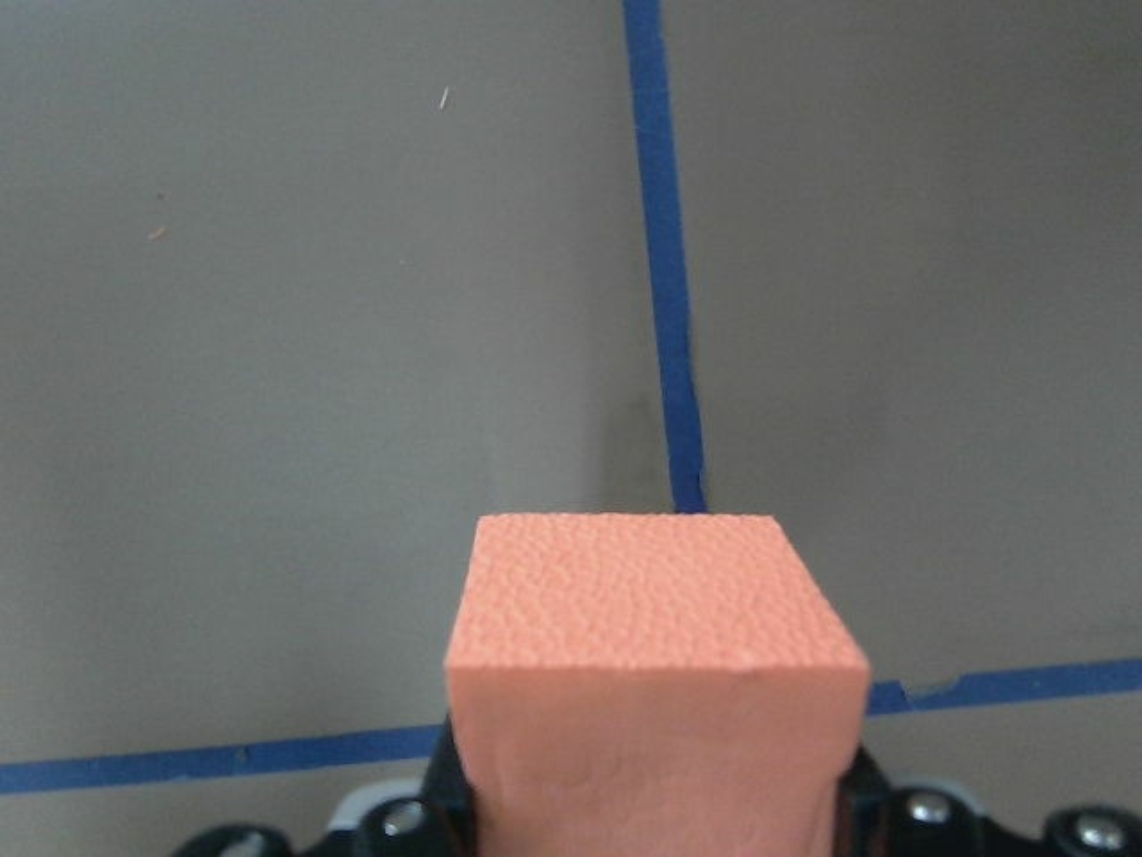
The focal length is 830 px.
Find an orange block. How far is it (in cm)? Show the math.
Location: (661, 679)
Endpoints: (448, 685), (868, 685)
Size in pixels = 868 - 448 = 420 px
Actual size: about 6.1 cm
Depth = focal length * actual size / size in pixels = 830 * 6.1 / 420 = 12.1 cm
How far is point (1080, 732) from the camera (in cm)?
23.3
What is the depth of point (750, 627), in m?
0.13
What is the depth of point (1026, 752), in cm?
23.4
